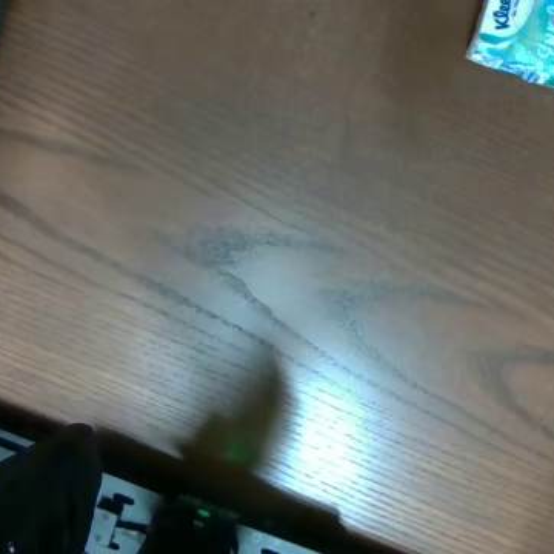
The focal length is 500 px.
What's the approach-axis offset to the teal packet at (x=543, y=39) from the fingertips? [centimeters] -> That'd be 22.8 centimeters.
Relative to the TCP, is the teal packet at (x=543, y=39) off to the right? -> yes
